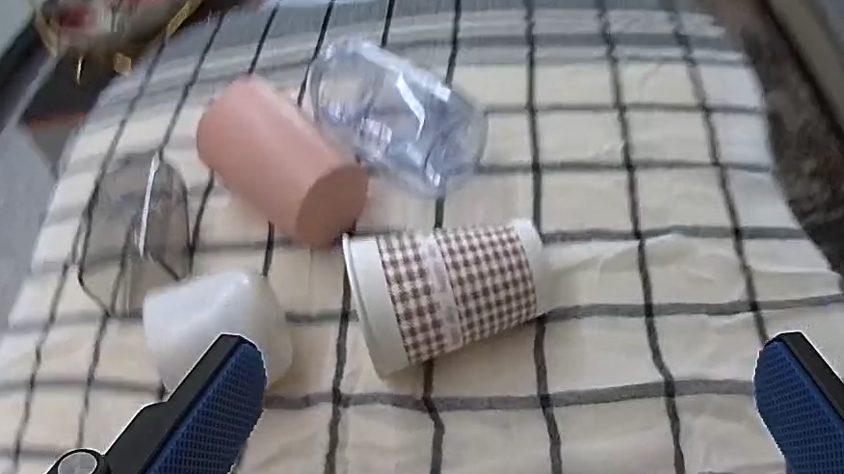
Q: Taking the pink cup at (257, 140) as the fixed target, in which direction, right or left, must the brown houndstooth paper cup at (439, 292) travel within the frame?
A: left
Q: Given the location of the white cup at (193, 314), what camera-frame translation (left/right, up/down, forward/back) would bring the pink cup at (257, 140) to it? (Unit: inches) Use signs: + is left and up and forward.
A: (0.2, -3.5, -3.0)
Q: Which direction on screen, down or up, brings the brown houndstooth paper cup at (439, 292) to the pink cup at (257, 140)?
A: up
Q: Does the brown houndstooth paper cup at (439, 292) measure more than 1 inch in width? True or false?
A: true
